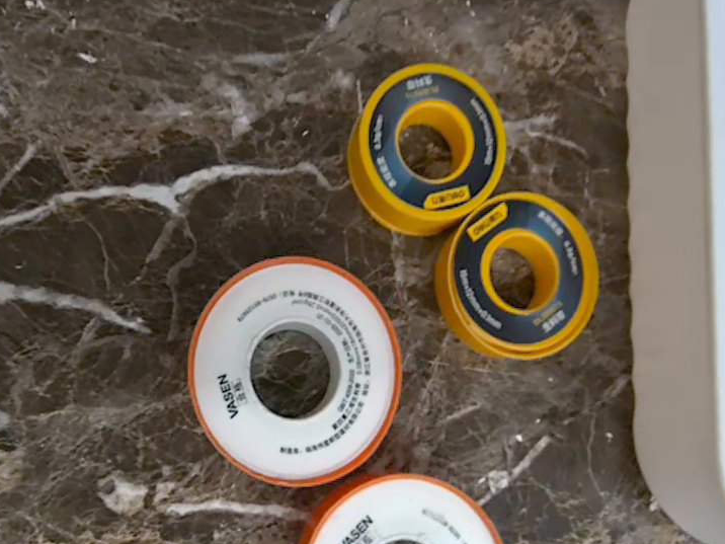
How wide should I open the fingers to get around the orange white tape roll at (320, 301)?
7.1 cm
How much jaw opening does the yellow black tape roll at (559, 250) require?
6.1 cm
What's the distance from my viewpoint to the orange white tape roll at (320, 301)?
23.2 cm
